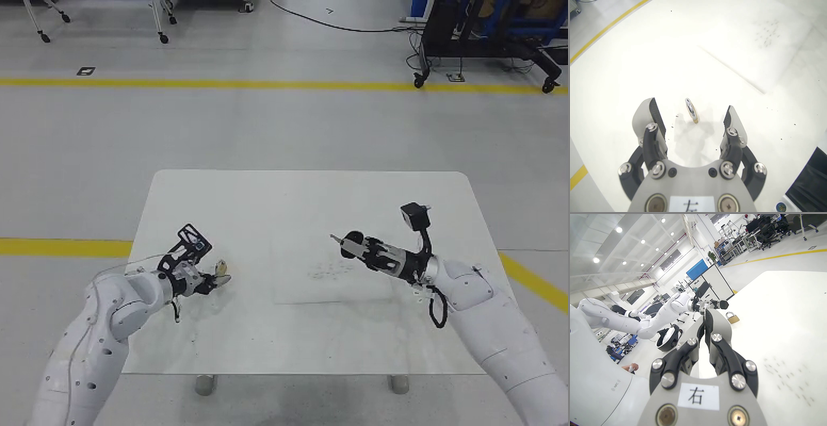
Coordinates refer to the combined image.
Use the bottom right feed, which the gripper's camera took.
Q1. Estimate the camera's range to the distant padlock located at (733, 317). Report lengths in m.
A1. 0.43

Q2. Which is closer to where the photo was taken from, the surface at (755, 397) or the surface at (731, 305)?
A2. surface at (755, 397)

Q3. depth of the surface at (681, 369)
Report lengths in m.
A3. 0.07

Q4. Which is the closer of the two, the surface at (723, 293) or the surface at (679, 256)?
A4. surface at (723, 293)

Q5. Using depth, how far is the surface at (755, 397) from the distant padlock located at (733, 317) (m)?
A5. 0.40

